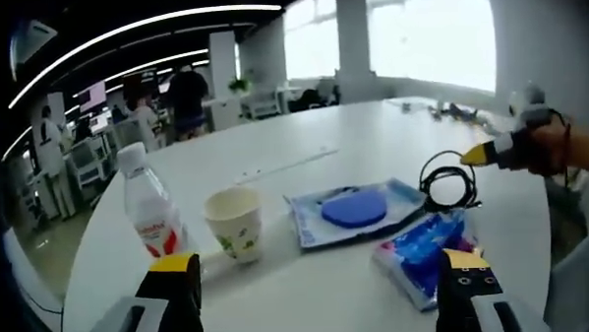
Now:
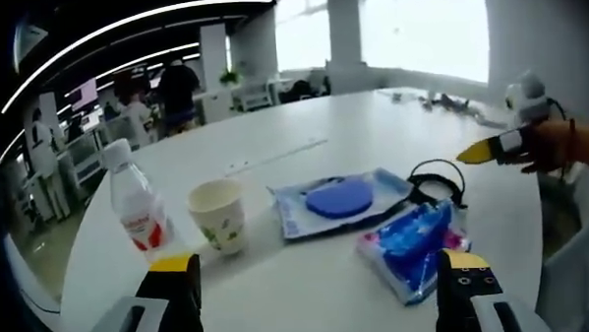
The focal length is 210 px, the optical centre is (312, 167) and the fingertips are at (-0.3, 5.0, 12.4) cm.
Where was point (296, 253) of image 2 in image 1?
[312, 262]
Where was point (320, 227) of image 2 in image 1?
[336, 236]
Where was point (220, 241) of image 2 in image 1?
[236, 250]
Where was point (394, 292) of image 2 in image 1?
[411, 300]
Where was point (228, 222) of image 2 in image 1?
[245, 231]
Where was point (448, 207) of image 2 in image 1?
[461, 216]
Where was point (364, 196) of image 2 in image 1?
[378, 206]
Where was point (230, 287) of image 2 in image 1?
[245, 295]
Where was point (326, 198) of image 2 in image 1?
[341, 208]
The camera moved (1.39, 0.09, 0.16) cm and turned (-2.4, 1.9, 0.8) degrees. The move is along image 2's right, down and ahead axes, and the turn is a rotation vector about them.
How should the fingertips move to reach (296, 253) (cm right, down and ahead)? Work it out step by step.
Match in image 1: (312, 262)
Lens distortion: too large to triangulate
Depth ≈ 24.2 cm
Right of the camera ≈ -2.0 cm
Down from the camera ≈ 10.6 cm
Offset = (right, down, depth) - fingertips = (-2.0, 10.6, 24.2) - (-0.3, 5.0, 12.4) = (-1.7, 5.6, 11.8) cm
Is that point where the fingertips would close? no
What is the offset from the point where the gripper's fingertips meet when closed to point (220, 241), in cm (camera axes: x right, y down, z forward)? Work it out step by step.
Match in image 1: (236, 250)
Lens distortion: too large to triangulate
Depth ≈ 22.0 cm
Right of the camera ≈ -10.9 cm
Down from the camera ≈ 8.9 cm
Offset = (right, down, depth) - fingertips = (-10.9, 8.9, 22.0) - (-0.3, 5.0, 12.4) = (-10.6, 3.9, 9.6) cm
Is that point where the fingertips would close? no
